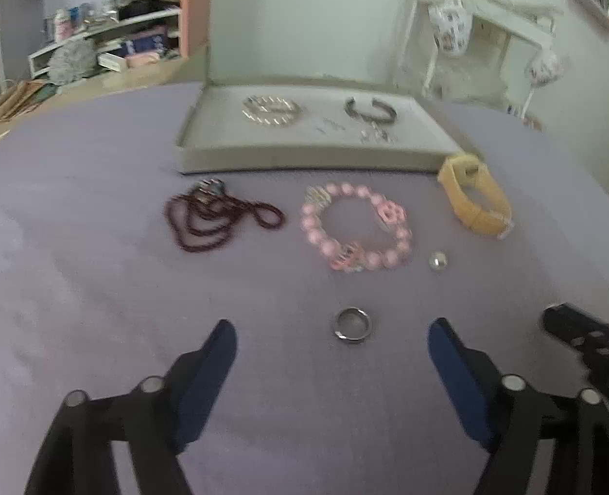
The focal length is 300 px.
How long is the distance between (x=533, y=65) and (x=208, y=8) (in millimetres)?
901

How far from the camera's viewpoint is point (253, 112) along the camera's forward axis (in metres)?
0.308

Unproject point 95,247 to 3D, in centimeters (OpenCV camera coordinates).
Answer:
(-15.1, 0.0, 17.7)

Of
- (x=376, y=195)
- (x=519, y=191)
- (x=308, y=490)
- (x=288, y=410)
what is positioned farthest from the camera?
(x=519, y=191)

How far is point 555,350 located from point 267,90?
416 mm

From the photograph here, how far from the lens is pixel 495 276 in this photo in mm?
191

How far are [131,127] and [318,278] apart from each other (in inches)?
11.32

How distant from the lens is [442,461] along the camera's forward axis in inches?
4.31

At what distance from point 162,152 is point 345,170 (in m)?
0.175

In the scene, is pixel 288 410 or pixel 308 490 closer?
pixel 308 490

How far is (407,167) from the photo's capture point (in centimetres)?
25.6

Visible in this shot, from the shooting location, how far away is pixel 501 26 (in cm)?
44.7

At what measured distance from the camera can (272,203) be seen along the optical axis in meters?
0.218

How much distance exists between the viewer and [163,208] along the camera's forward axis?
0.675 ft

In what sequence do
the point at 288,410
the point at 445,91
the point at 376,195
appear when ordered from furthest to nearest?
the point at 445,91, the point at 376,195, the point at 288,410

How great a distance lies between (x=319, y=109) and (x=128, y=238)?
0.860ft

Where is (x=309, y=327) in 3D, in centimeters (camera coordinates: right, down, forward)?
(0.2, 4.3, 15.8)

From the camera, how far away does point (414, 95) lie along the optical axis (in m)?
0.376

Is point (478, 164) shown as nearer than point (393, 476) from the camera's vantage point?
No

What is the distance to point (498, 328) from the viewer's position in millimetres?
162

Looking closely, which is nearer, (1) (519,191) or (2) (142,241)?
(2) (142,241)

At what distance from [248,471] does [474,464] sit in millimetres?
114

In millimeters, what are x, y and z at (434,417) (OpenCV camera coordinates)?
(65, 89, 126)
